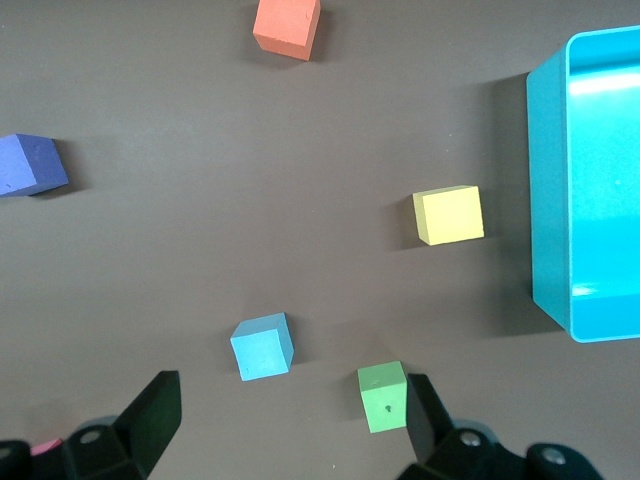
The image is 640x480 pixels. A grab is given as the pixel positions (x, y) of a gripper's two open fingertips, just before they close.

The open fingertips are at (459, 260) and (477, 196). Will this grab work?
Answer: No

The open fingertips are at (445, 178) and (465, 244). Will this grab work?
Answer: Yes

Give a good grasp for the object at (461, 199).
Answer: [[440, 245], [451, 179]]

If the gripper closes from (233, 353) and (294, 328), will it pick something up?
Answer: Yes

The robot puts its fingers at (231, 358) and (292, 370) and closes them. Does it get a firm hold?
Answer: Yes

